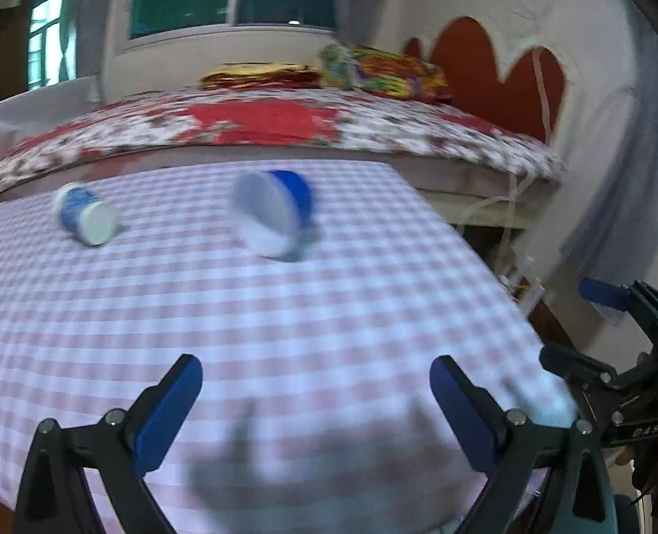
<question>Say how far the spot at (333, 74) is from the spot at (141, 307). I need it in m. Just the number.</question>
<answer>1.480</answer>
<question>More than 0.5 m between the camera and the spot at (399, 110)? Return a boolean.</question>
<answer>True</answer>
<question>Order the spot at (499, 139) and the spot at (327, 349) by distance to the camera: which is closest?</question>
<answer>spot at (327, 349)</answer>
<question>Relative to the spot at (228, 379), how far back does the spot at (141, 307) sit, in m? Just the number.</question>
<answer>0.033</answer>
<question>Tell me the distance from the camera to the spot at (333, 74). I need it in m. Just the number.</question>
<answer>1.232</answer>
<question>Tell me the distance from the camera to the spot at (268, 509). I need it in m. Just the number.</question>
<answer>0.107</answer>
